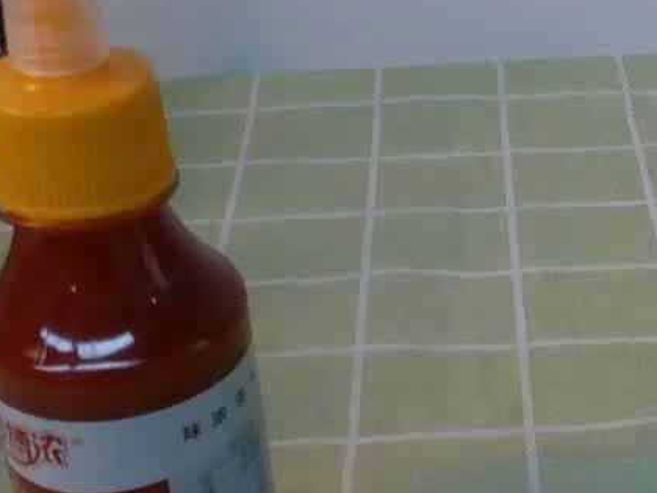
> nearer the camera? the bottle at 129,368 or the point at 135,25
the bottle at 129,368
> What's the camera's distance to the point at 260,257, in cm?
approx. 46 cm
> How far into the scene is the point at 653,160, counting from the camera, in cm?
approx. 50 cm
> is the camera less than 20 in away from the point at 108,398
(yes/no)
yes
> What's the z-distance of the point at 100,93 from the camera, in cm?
approx. 25 cm
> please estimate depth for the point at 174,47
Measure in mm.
approx. 582 mm
